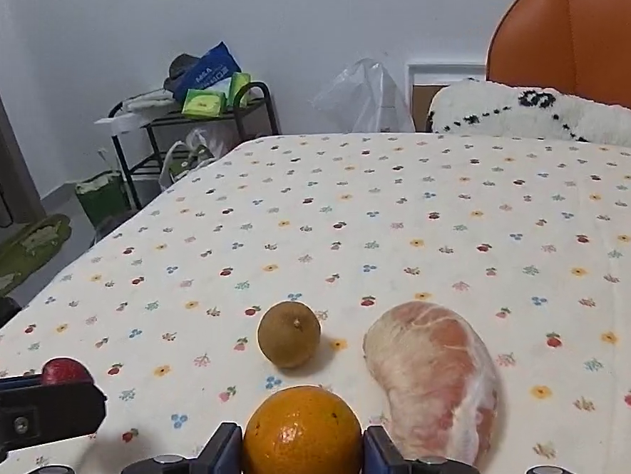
A grasp on the brown round fruit requires a jaw opening of about 2.7 cm.
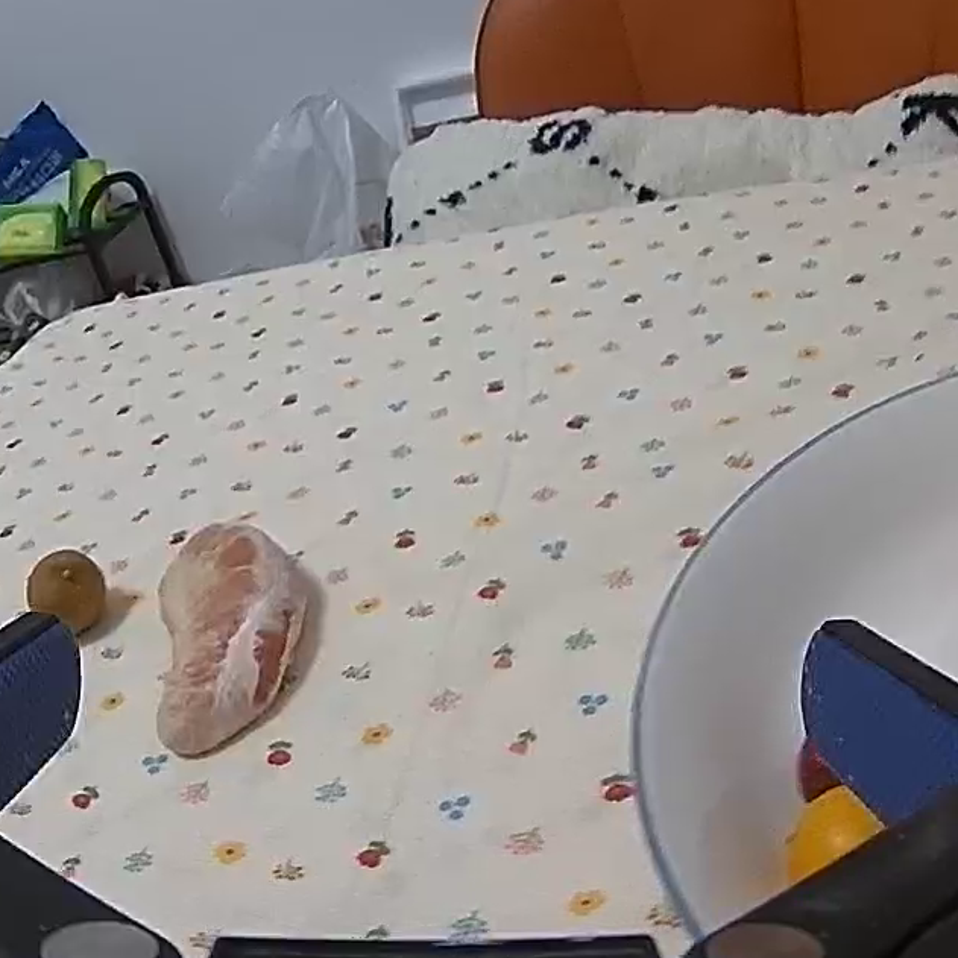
A grasp on the segment requires a jaw opening of about 4.0 cm.
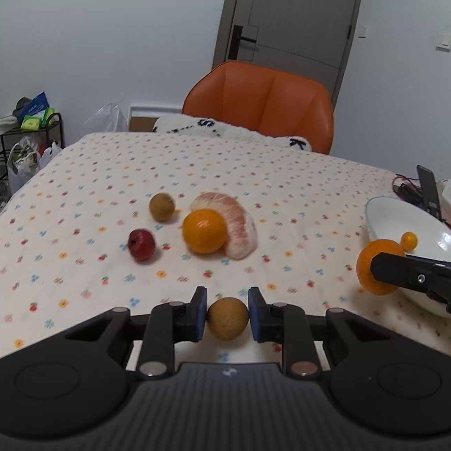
A grasp on the brown fruit requires a jaw opening of about 2.4 cm.
